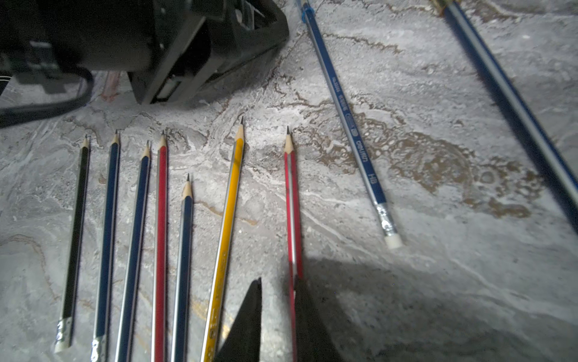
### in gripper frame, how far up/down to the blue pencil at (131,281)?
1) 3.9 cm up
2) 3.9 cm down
2

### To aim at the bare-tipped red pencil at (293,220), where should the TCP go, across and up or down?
0.7 cm to the right, 1.4 cm up

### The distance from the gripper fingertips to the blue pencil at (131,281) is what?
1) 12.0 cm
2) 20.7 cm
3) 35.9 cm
1

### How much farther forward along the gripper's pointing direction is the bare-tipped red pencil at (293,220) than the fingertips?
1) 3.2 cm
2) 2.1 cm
1

